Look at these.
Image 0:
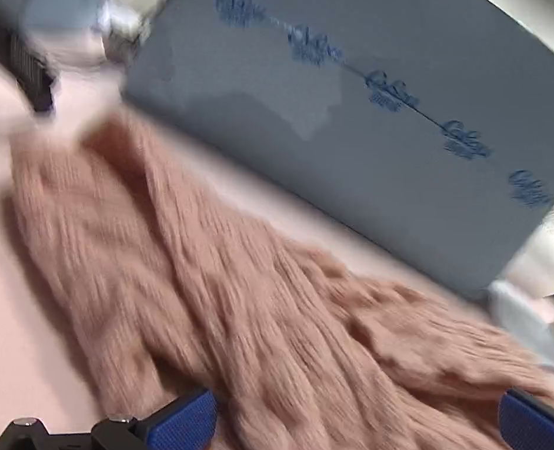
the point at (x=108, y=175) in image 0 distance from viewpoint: 22 cm
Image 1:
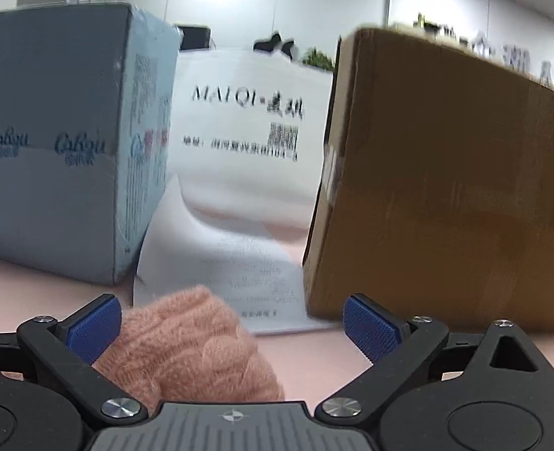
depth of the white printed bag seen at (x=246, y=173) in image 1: 54 cm
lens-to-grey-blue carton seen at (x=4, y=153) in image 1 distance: 30 cm
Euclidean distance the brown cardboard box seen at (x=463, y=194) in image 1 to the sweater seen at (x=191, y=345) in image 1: 29 cm
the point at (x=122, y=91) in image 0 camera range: 47 cm
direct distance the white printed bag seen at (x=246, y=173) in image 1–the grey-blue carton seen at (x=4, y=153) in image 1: 33 cm
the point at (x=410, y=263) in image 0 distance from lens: 46 cm
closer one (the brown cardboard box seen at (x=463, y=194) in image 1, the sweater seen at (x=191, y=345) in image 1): The sweater
